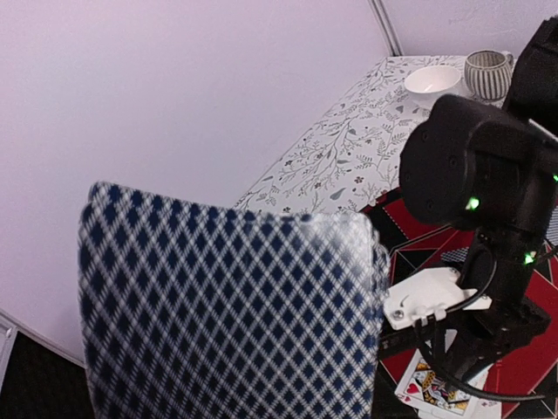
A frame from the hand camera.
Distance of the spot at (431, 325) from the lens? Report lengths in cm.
15.9 cm
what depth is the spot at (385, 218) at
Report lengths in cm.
41.4 cm
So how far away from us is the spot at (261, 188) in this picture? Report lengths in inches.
25.1 in
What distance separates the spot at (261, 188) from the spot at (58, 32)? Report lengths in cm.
50.9 cm
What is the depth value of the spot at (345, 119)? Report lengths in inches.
25.8 in
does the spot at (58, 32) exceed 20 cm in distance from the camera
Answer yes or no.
Yes
